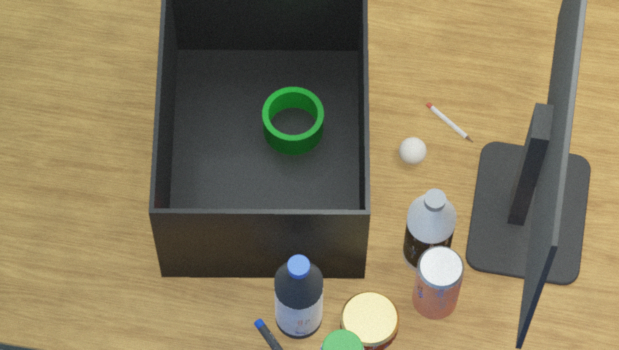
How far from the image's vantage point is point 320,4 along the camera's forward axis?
2.33m

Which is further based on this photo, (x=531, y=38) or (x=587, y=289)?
(x=531, y=38)

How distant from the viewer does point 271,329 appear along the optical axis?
2.23 m

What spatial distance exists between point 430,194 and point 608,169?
0.37 meters

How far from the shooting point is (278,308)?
215.9 centimetres

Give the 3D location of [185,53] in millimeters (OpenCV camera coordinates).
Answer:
(-197, -193, 2440)

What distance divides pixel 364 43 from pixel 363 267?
12.83 inches

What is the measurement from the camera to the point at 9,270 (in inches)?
89.39

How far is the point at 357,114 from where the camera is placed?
2.39 m

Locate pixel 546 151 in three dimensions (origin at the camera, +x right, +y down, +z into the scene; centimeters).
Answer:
(32.5, -3.3, 210.4)

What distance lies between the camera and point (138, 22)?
2.47 m

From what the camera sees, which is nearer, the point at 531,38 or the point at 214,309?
the point at 214,309

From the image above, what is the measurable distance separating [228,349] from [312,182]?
295mm

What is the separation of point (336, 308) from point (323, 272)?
0.06 m

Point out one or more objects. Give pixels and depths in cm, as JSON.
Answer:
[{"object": "pencil", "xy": [448, 121], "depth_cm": 238.1}, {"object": "monitor", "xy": [545, 169], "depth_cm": 206.2}]

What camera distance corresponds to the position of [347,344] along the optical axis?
211.6 centimetres

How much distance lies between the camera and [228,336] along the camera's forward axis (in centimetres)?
222.5
